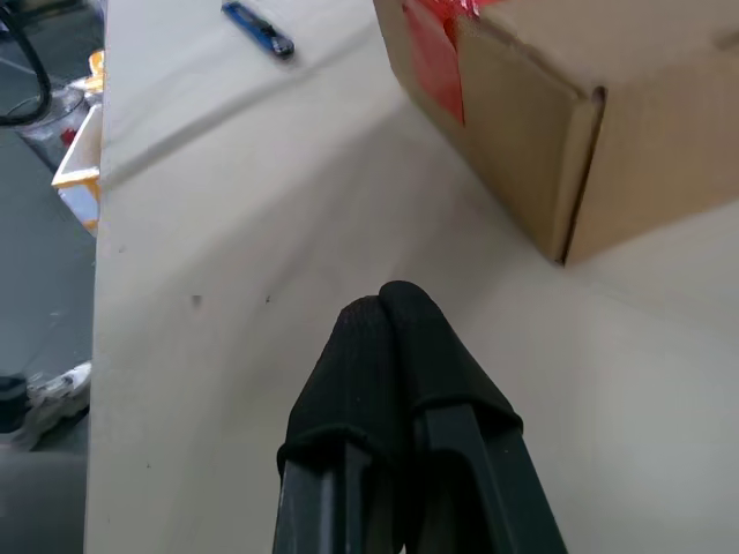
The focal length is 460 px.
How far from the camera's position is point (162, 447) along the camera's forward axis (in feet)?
0.414

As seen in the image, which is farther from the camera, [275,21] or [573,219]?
[275,21]

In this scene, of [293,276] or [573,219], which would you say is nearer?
[573,219]

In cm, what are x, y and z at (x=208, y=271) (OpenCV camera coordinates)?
(-5.7, -0.1, 16.9)

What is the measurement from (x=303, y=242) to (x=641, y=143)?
11.0 cm

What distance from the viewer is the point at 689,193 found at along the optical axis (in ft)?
0.413

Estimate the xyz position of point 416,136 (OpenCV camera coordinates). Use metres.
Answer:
(0.023, -0.060, 0.198)

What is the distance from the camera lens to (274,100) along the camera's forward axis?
241 mm

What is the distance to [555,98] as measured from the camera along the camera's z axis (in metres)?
0.097

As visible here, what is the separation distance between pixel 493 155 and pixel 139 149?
0.599ft

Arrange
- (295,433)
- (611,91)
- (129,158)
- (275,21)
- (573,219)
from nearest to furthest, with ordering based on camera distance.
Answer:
(295,433) → (611,91) → (573,219) → (129,158) → (275,21)

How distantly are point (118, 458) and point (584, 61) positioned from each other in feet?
0.498

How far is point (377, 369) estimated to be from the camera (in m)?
0.066

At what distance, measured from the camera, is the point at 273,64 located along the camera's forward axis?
26.9 centimetres

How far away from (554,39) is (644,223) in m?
0.062

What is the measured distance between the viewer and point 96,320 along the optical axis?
0.161 m

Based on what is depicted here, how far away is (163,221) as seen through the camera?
0.193 metres

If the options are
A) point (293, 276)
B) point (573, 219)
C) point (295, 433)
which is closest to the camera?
point (295, 433)

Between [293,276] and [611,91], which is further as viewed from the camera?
[293,276]

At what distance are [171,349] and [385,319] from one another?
0.098 m

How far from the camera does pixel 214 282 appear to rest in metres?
0.165

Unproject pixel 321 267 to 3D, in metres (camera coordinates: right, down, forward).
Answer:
(-0.014, -0.003, 0.160)

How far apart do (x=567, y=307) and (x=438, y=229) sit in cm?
5.1
